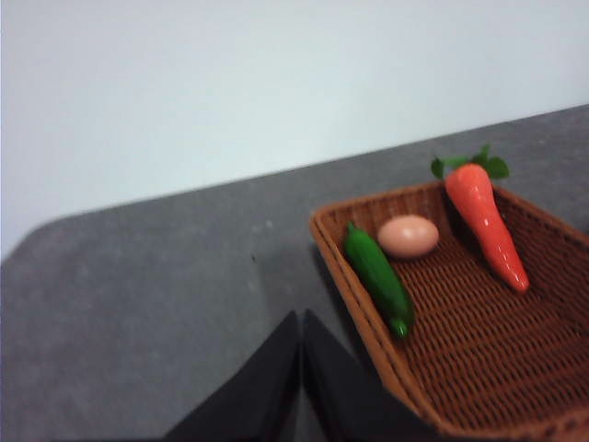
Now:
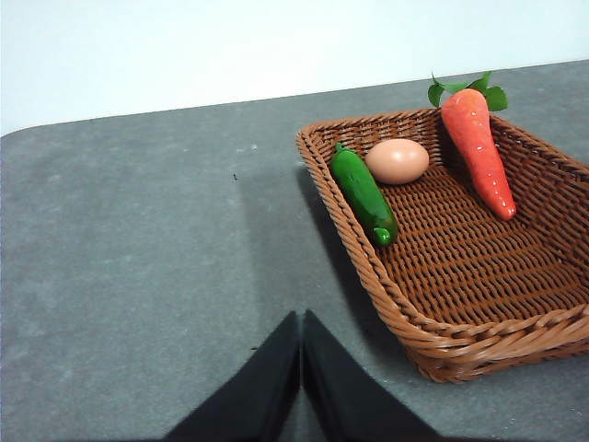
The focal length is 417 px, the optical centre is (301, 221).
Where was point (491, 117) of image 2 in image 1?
[495, 189]
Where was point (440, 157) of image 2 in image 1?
[449, 227]
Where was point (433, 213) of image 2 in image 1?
[446, 288]
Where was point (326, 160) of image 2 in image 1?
[339, 244]
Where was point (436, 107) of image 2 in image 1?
[440, 180]
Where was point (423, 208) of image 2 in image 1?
[437, 284]
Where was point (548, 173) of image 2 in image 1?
[555, 245]
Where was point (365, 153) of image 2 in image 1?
[377, 231]
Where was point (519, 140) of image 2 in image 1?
[524, 212]
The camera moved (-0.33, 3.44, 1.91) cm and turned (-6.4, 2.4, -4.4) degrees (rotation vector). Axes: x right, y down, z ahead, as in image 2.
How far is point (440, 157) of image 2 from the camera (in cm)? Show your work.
Same point in image 1: (449, 227)
Lens distortion: small
Corrected for the turn = (449, 227) rotated by (6.4, -2.4, 4.4) degrees = (431, 191)
Shift in y = 191 - 157 = 34 px
Pixels from centre = 191 - 221 = -30 px
Depth = (focal length * move down - pixels from centre * move ahead) / shift = (417 * 3.44 - (-30) * 1.91) / 34 = (1434.48 - (-57.3)) / 34 = 1491.78 / 34 = 43.9 cm
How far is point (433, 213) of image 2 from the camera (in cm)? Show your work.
Same point in image 1: (446, 288)
Lens distortion: small
Corrected for the turn = (446, 288) rotated by (6.4, -2.4, 4.4) degrees = (421, 250)
Shift in y = 250 - 213 = 37 px
Pixels from centre = 250 - 221 = 29 px
Depth = (focal length * move down - pixels from centre * move ahead) / shift = (417 * 3.44 - 29 * 1.91) / 37 = (1434.48 - 55.39) / 37 = 1379.09 / 37 = 37.3 cm
